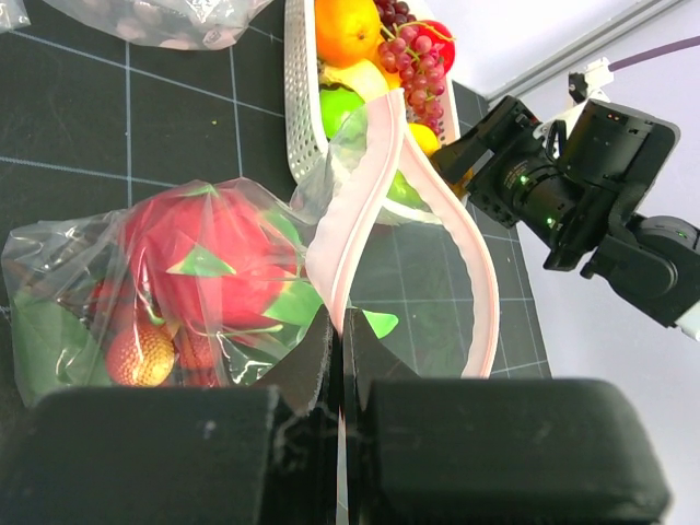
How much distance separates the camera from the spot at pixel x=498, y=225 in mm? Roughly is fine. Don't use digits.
Seven hundred fifty-four millimetres
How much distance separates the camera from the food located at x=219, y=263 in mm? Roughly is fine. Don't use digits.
Two hundred seventy-five millimetres
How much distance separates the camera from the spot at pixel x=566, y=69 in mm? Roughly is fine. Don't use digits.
Seven hundred ninety-five millimetres
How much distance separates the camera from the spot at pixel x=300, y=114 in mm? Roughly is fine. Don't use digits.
Four hundred twenty-six millimetres
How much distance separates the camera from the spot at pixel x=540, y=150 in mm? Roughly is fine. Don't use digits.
Three hundred eighty-five millimetres
